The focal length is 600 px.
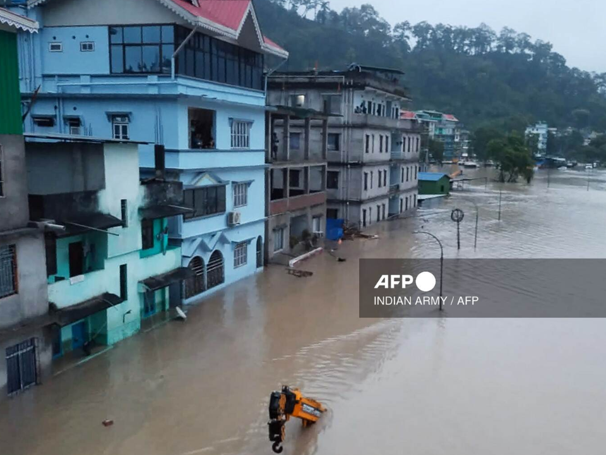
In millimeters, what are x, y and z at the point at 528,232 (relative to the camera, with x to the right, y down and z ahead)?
(15408, 368, 40447)

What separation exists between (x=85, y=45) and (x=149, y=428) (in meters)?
15.2

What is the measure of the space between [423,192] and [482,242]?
24.1 metres

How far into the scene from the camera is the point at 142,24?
2177 centimetres

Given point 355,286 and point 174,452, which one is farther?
point 355,286

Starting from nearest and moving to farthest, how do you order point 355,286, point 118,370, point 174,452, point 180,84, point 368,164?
point 174,452 < point 118,370 < point 180,84 < point 355,286 < point 368,164

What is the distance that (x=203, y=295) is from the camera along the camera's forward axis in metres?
23.0

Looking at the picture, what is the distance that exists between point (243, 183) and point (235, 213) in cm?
178

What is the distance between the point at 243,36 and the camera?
24605 millimetres

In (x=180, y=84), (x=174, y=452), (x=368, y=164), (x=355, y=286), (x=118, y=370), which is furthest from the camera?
(x=368, y=164)

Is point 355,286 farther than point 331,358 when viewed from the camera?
Yes

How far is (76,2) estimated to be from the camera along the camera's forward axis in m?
22.4

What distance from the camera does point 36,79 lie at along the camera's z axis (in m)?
23.1

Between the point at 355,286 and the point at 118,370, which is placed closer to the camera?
the point at 118,370

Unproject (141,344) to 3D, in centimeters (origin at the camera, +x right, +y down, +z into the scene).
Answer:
(-485, 352, 1809)

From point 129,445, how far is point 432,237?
1099 inches

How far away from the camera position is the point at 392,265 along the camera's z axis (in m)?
30.2

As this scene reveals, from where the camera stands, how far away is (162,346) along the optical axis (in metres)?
18.0

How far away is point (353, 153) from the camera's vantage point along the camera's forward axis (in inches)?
1531

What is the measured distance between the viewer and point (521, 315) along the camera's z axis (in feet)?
73.2

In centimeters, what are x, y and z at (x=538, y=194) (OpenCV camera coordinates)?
(2678, -376, 6706)

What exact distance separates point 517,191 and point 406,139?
27.6 meters

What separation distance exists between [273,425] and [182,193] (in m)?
10.9
